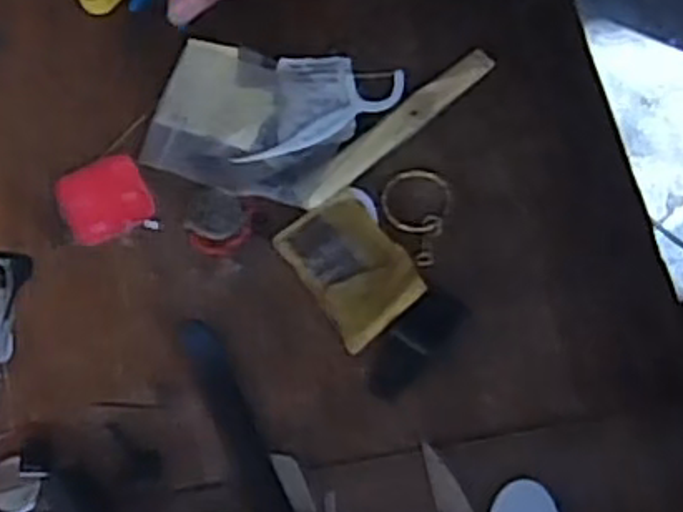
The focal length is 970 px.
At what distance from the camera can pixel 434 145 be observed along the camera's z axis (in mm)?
364

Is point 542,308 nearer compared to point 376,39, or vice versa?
point 542,308

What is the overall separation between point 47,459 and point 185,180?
11.0cm

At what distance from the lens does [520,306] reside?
1.124 ft

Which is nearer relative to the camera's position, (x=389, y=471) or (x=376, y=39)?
(x=389, y=471)

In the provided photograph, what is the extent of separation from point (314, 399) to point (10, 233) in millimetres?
130

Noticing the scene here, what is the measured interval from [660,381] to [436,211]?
0.097 meters

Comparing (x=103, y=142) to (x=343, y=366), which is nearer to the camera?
(x=343, y=366)

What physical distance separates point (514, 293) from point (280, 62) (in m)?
0.126

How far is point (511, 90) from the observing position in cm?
36.8

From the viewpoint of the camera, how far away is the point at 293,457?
32.3cm

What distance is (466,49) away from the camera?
0.377 metres

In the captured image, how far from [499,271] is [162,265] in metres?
0.122

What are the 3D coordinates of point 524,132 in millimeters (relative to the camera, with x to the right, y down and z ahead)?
(68, -46, 363)

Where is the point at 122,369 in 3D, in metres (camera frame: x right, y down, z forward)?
(-0.077, 0.040, 0.338)

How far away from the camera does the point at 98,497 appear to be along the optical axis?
307 mm

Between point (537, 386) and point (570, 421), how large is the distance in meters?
0.016

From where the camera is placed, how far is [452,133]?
36.5 centimetres

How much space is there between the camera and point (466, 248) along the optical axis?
349mm

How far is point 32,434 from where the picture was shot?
326 millimetres

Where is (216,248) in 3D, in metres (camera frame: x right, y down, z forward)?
(-0.045, -0.003, 0.351)
